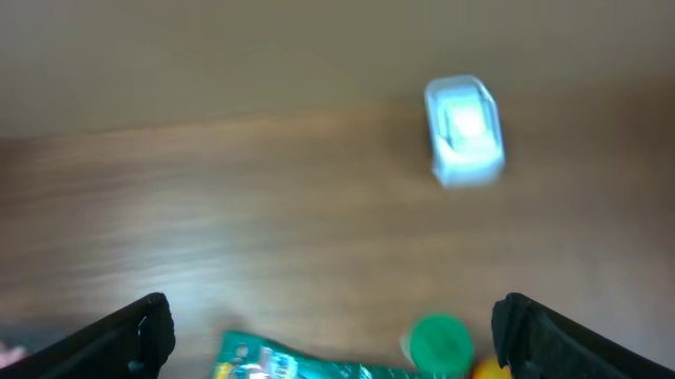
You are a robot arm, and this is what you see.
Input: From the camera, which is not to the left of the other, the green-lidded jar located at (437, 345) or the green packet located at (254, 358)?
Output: The green-lidded jar
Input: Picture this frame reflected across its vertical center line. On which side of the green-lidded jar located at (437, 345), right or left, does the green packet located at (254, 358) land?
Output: Right
